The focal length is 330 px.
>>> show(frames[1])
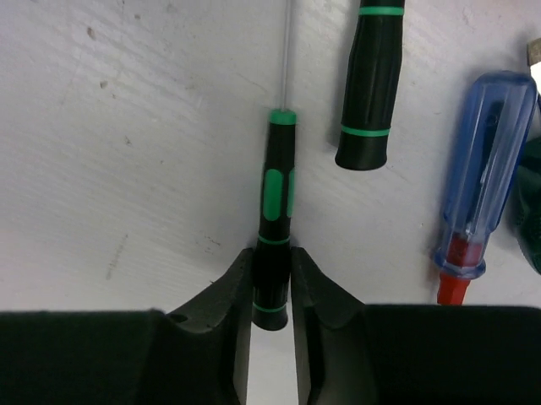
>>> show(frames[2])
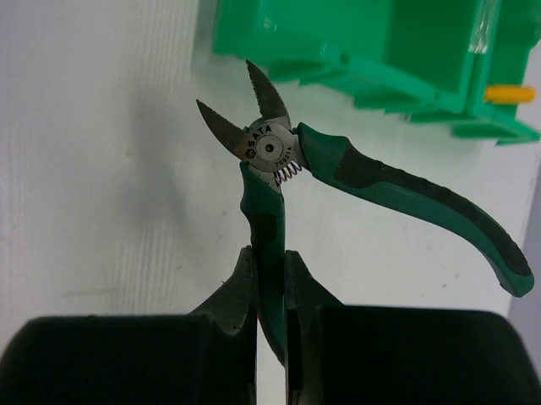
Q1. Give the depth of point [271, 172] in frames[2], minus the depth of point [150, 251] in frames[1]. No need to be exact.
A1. -3 centimeters.

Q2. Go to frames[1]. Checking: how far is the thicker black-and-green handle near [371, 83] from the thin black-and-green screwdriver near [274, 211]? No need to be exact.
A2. Around 5 centimeters.

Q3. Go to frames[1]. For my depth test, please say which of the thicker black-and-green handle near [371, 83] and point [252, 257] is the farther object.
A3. Point [252, 257].

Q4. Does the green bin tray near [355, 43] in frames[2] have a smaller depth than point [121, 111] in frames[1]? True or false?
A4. False.

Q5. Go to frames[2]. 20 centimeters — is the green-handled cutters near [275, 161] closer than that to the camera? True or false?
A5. True.

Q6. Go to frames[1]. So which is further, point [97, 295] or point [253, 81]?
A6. Point [97, 295].

